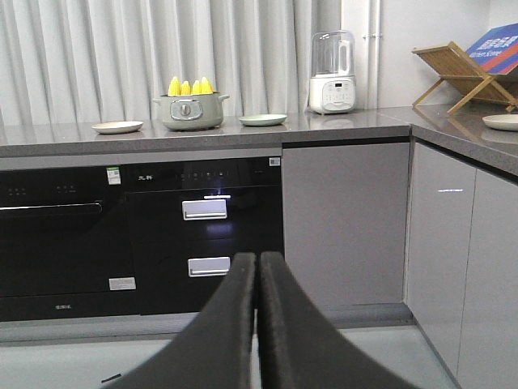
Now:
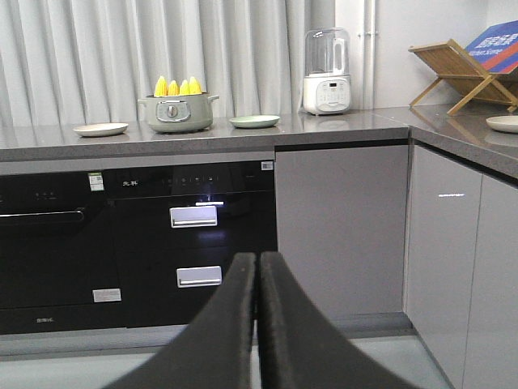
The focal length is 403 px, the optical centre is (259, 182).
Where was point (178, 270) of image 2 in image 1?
[189, 260]
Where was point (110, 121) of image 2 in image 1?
[125, 119]
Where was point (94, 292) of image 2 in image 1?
[110, 280]
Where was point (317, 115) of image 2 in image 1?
[323, 114]
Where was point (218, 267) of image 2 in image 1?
[228, 258]
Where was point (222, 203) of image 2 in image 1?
[230, 197]
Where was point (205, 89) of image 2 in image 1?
[216, 89]
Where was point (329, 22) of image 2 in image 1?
[335, 24]
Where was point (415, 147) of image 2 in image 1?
[416, 145]
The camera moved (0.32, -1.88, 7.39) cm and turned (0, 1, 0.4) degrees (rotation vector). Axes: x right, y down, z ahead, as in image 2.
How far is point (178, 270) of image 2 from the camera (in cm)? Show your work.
Same point in image 1: (189, 260)
Lens distortion: small
Corrected for the turn = (189, 260) rotated by (0, -1, -0.4) degrees = (182, 261)
Shift in y = 261 - 270 = -9 px, too small to triangulate
Depth by eye ≈ 147.6 cm
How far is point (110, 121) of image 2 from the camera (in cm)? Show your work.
Same point in image 1: (125, 119)
Lens distortion: small
Corrected for the turn = (125, 119) rotated by (0, -1, -0.4) degrees = (117, 120)
Shift in x = 117 - 110 = 7 px, too small to triangulate
Depth by eye ≈ 195.0 cm
